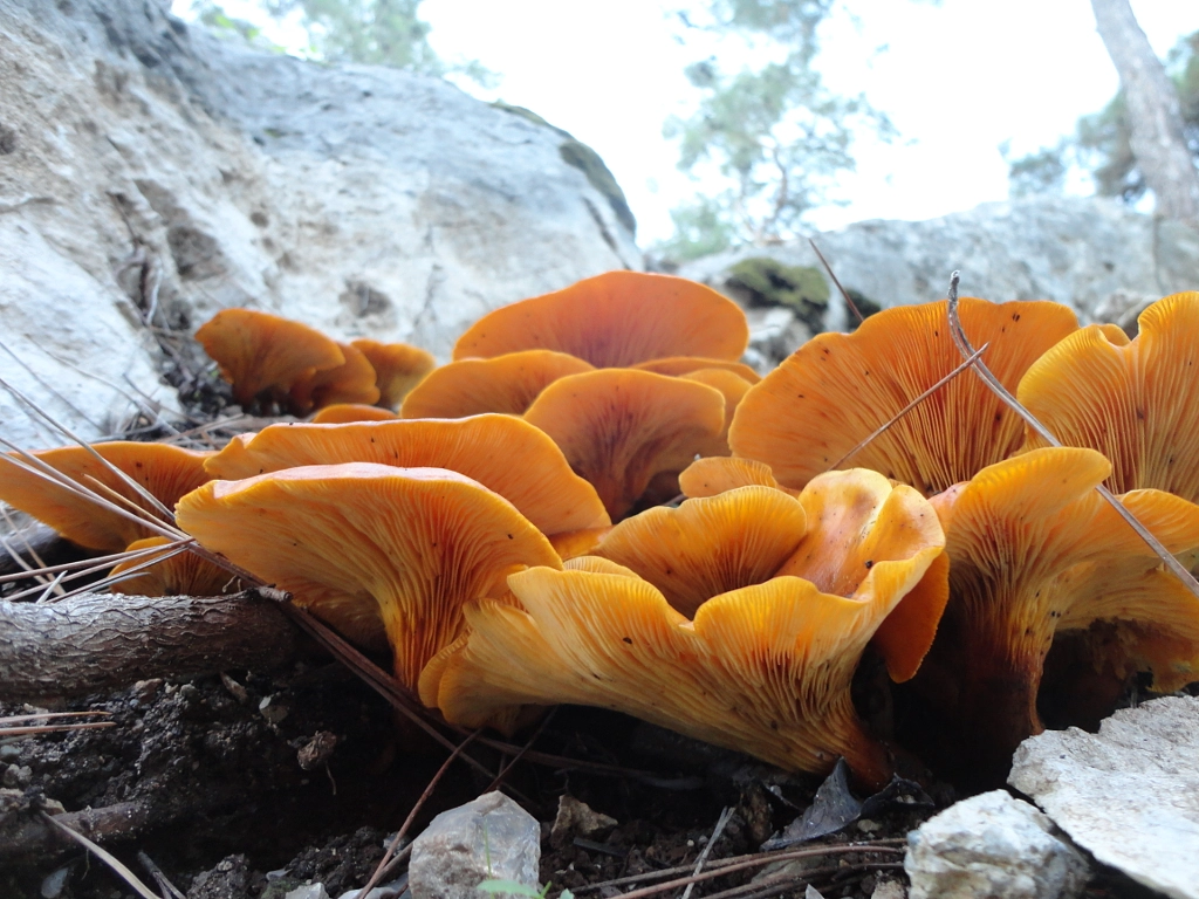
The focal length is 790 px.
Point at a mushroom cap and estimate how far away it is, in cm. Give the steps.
Pixel: (701, 659)
Endpoints: (429, 670), (925, 572)
Size in the image = √((925 - 429)² + (670 - 572)²) = 506 px
True size ≈ 9.5 cm
Depth = focal length · true size / size in the image = 790 · 9.5 / 506 = 14.8 cm
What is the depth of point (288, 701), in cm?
17.6
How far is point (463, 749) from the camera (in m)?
0.179
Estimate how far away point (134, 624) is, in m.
0.149
